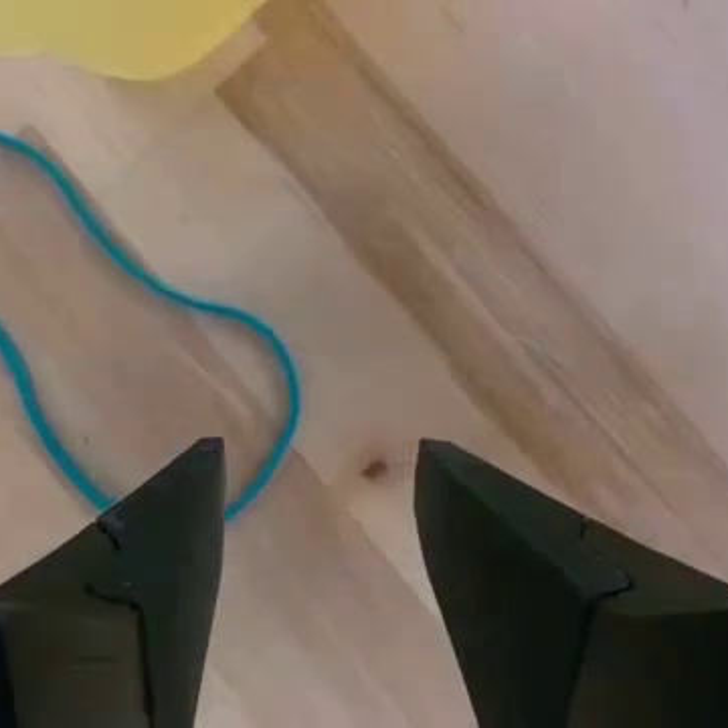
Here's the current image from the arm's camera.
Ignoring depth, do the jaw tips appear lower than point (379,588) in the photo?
no

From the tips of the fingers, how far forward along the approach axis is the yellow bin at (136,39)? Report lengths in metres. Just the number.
0.036

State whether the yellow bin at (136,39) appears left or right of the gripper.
left

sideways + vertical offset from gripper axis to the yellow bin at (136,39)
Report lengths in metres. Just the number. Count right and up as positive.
-0.035, 0.068

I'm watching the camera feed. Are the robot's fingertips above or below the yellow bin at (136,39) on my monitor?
below

